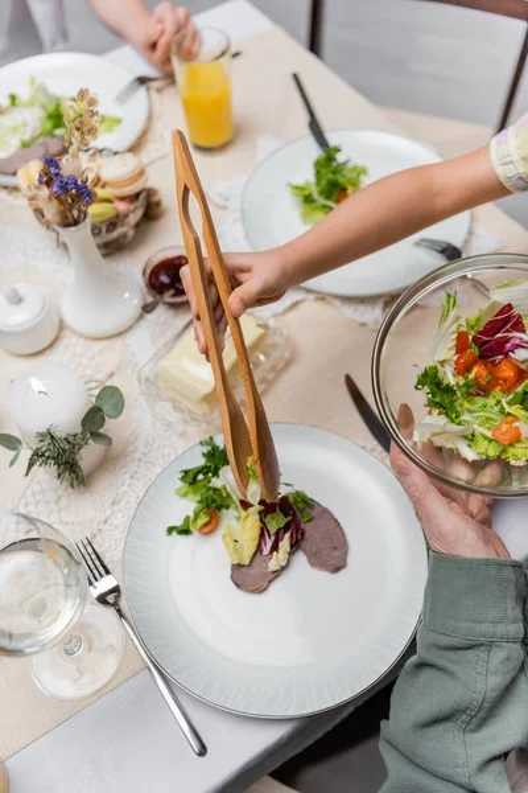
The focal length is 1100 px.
How far away from the viewer does the silver fork at (110, 598) sit?
[a] 1400 millimeters [b] 920 millimeters [c] 605 millimeters
b
Between the wooden serving tongs at (229, 405) and the white dinner plate at (296, 607), how far is it?
[a] 55 millimeters [b] 352 millimeters [c] 190 millimeters [d] 102 millimeters
c
What's the distance from my viewpoint to the white dinner plate at (296, 607)?
[a] 2020 millimeters [b] 426 millimeters [c] 928 millimeters
c
what is distance of the small vase with dried flowers to the camera
[a] 986 millimeters [b] 484 millimeters
a
Estimate the real-world distance between the silver fork at (110, 598) and the glass butter dish at (194, 374).
[a] 926 millimeters [b] 576 millimeters [c] 358 millimeters [d] 222 millimeters
d
Tell me the distance from the viewpoint to the wooden serving tongs.
[a] 398 millimeters [b] 867 millimeters [c] 588 millimeters
b
